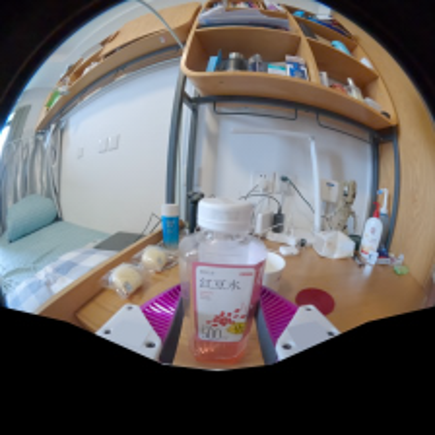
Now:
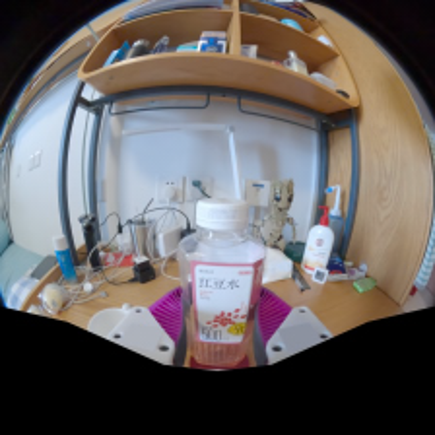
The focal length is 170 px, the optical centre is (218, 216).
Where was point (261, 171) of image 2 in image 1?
[331, 173]
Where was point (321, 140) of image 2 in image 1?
[373, 151]
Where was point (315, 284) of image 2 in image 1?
[368, 264]
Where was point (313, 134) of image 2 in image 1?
[368, 146]
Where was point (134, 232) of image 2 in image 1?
hidden
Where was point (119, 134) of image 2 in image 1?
[216, 131]
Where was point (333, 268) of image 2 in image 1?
[380, 254]
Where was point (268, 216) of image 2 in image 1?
[338, 209]
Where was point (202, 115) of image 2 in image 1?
[287, 124]
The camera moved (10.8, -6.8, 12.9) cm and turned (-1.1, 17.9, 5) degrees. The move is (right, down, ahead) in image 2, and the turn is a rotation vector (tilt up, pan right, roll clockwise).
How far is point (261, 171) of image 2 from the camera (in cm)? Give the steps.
Match in image 1: (331, 173)
Lens distortion: too large to triangulate
Depth by eye ≈ 55.2 cm
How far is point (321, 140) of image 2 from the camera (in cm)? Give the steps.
Match in image 1: (373, 151)
Lens distortion: too large to triangulate
Depth by eye ≈ 51.4 cm
